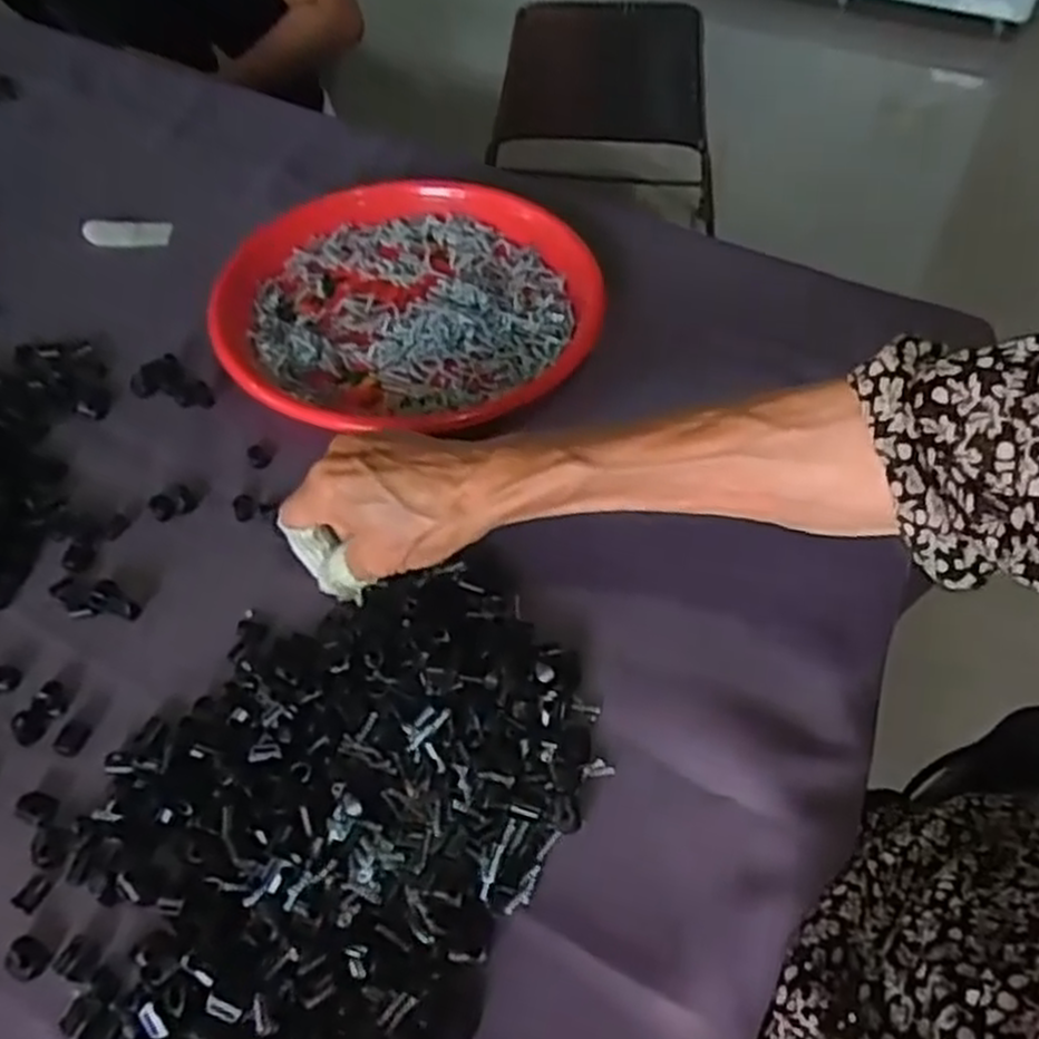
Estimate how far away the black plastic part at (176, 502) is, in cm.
49.1
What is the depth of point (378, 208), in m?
0.554
